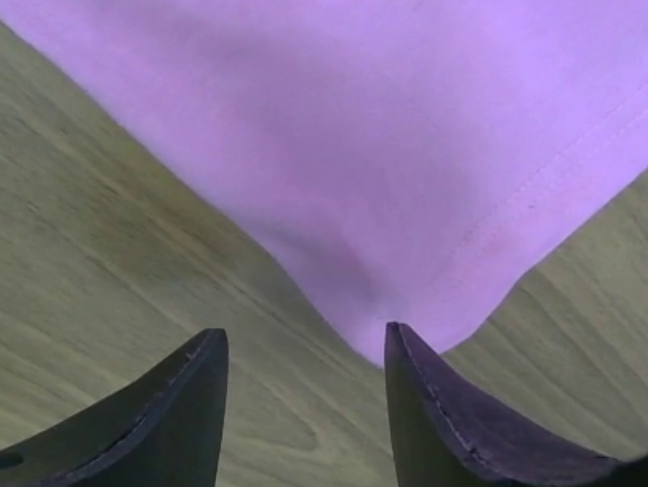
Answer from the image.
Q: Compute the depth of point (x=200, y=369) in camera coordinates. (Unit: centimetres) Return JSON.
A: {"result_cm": 11.9}
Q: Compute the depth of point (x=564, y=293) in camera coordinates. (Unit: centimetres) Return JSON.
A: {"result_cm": 18.8}
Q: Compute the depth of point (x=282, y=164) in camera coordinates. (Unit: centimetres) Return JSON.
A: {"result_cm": 15.6}
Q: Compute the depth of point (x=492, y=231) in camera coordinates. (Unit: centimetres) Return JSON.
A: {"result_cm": 17.4}
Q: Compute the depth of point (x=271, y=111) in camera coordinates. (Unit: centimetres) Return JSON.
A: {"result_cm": 14.9}
